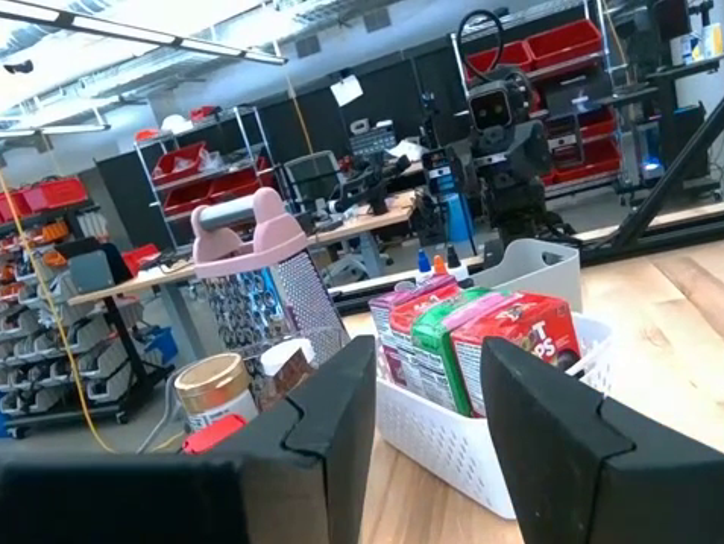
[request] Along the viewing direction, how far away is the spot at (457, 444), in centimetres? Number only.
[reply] 32.1
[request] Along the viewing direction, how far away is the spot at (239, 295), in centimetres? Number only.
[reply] 50.2
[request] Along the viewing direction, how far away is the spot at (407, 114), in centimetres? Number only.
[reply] 421.6
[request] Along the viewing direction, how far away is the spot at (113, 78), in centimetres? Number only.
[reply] 470.9
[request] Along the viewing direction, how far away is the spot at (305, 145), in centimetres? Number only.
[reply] 454.1
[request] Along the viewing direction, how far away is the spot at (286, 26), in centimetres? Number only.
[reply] 429.0
